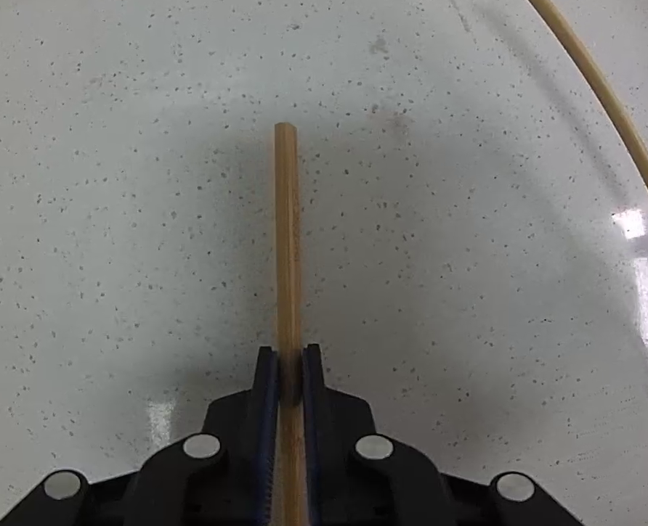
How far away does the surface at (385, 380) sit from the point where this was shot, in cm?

13.8

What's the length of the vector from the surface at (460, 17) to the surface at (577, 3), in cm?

7.8

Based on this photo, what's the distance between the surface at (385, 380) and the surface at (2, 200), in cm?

15.0

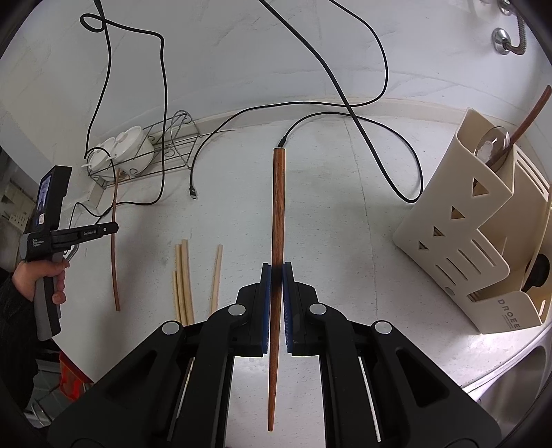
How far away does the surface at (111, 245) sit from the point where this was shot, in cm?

31.0

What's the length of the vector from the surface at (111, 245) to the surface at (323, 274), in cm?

37.2

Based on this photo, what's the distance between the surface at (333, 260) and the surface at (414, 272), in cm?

10.7

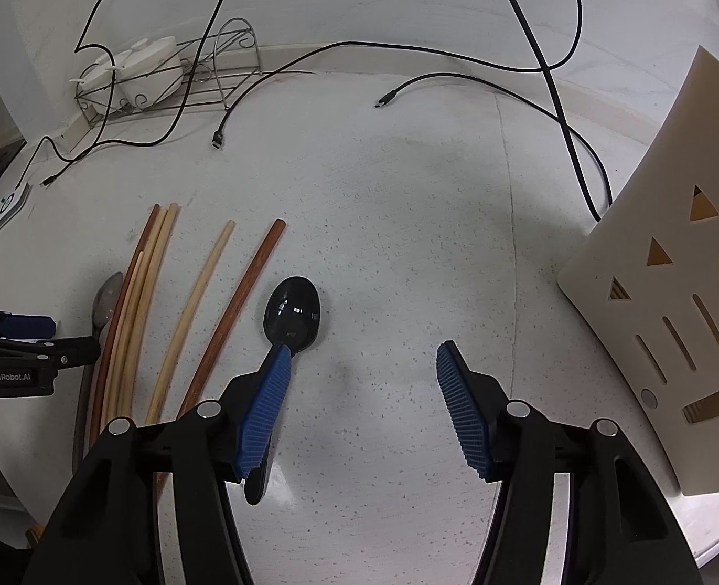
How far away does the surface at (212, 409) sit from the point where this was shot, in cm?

7.7

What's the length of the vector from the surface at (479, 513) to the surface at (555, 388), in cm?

8.2

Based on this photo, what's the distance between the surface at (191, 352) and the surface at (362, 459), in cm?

11.7

